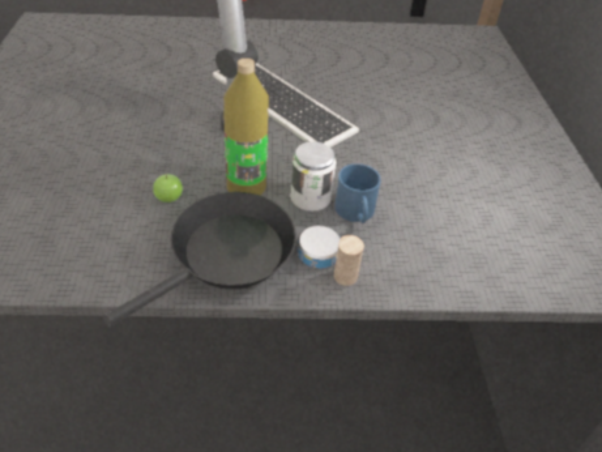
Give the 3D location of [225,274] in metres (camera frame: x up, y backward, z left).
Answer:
(-0.090, -1.093, 0.144)

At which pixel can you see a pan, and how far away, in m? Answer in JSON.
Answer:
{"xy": [223, 246], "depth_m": 1.142}

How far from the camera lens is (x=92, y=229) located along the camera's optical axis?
115.6 centimetres

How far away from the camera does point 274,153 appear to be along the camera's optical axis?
1357mm

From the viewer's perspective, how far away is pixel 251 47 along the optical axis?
1269mm

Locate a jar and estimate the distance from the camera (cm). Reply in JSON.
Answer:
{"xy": [312, 175], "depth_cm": 115.2}

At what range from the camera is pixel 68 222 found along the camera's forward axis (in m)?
1.164

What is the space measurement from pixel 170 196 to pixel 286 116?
0.400m

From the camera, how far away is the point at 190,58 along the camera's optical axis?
5.380 feet

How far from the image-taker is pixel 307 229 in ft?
3.756

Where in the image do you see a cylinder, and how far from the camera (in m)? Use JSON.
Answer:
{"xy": [348, 260], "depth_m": 1.049}

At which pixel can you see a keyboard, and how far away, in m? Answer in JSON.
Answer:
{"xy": [299, 111], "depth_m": 1.457}

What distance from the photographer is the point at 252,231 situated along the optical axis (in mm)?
1173

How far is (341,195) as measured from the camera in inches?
46.70

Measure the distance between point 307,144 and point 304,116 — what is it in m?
0.274

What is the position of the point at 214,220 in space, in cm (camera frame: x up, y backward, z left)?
(1.4, -118.9, 18.0)
